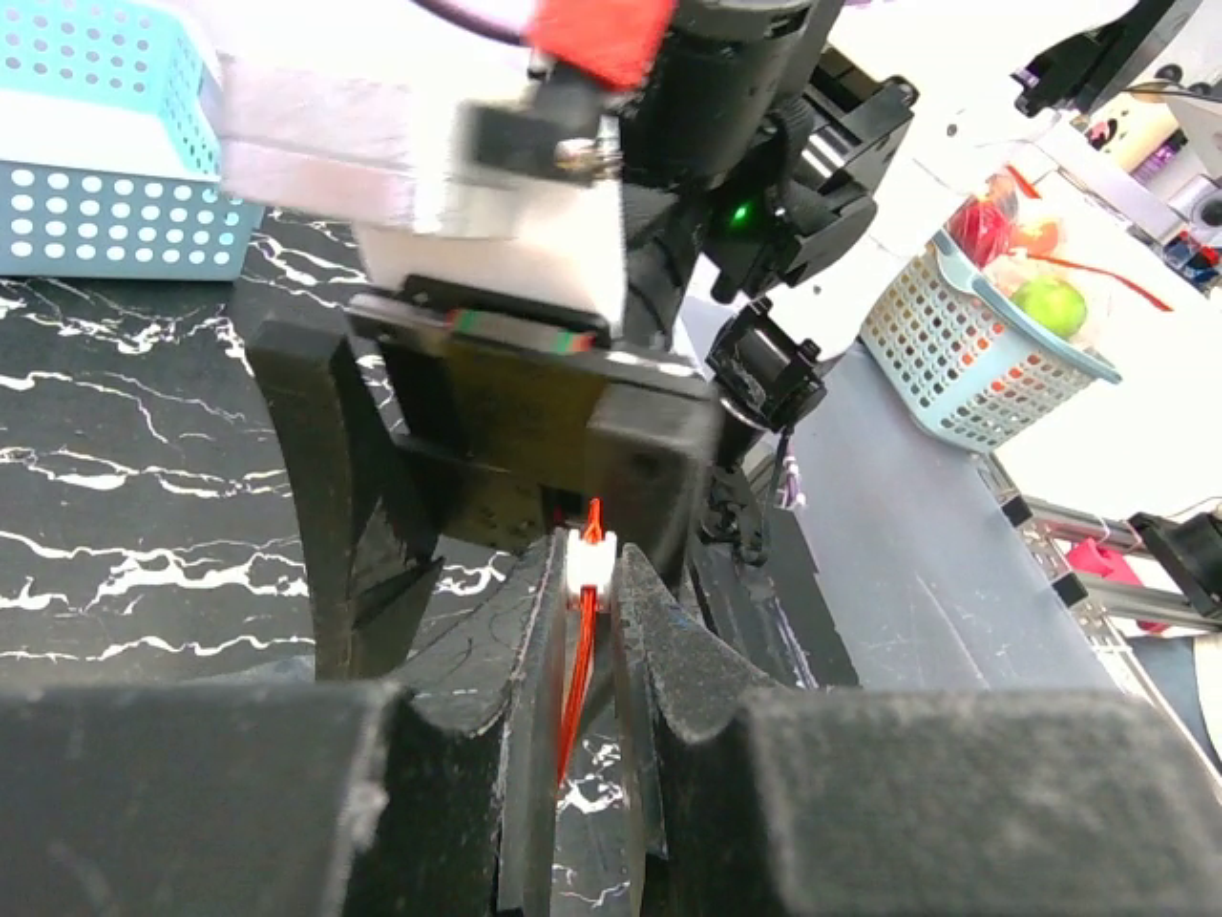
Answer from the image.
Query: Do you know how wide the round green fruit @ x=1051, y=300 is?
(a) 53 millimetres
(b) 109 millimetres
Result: a
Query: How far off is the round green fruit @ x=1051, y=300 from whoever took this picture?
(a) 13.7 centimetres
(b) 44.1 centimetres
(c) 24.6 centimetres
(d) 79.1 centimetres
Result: d
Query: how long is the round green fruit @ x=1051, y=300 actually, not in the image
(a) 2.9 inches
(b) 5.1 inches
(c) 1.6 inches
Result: a
